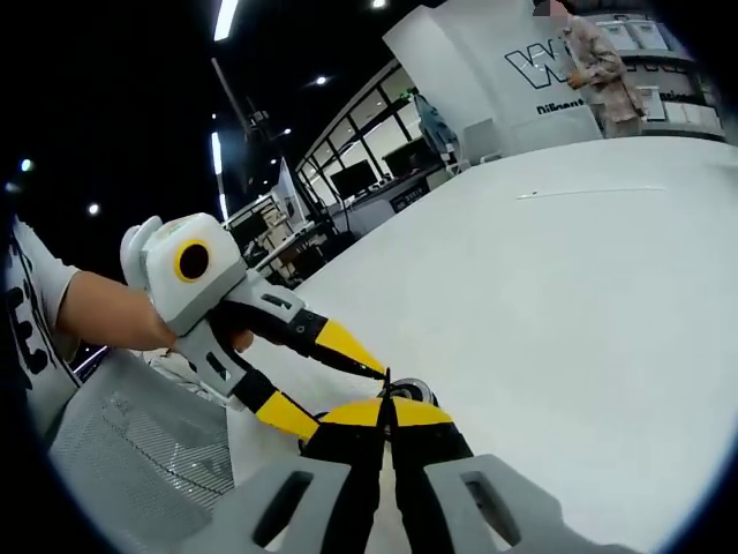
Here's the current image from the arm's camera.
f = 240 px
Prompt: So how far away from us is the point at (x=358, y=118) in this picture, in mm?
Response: 3448 mm

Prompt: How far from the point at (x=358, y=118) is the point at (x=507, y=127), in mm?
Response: 2725 mm

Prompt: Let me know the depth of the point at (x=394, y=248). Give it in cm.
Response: 47.9 cm

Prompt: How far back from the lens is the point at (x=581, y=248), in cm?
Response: 18.1 cm

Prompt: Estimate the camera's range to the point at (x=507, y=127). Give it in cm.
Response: 166.1 cm

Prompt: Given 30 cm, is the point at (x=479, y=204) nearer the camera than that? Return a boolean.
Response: false

